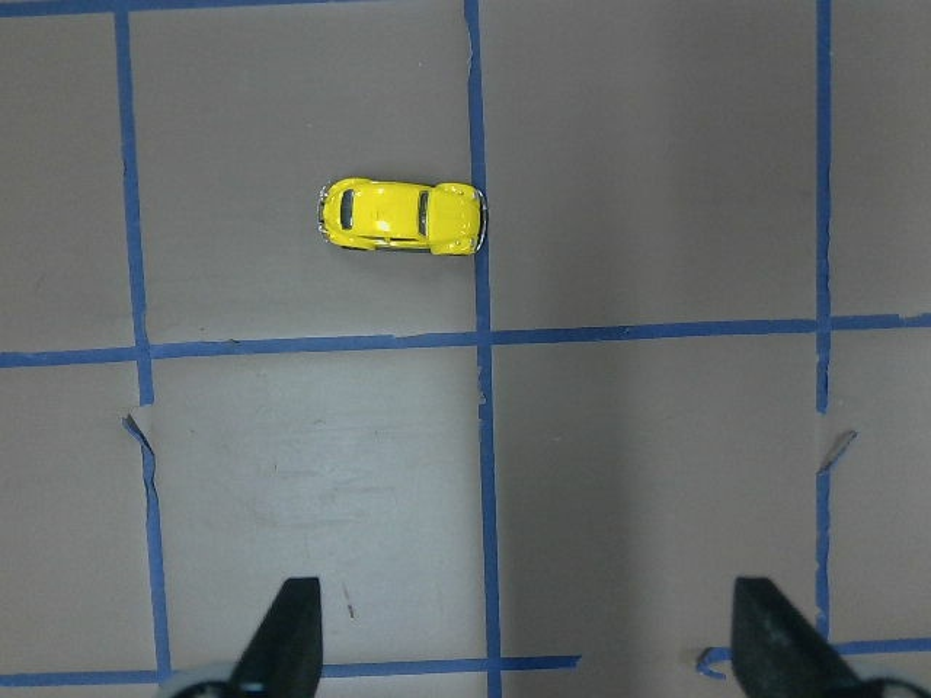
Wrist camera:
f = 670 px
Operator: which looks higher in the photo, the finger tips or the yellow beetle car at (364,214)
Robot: The yellow beetle car at (364,214)
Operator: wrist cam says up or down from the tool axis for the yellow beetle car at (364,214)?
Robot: Up
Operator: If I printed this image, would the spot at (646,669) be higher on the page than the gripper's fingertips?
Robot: No
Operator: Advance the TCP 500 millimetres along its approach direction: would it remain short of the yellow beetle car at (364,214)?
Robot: No
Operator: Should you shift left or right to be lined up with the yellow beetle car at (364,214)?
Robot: Left
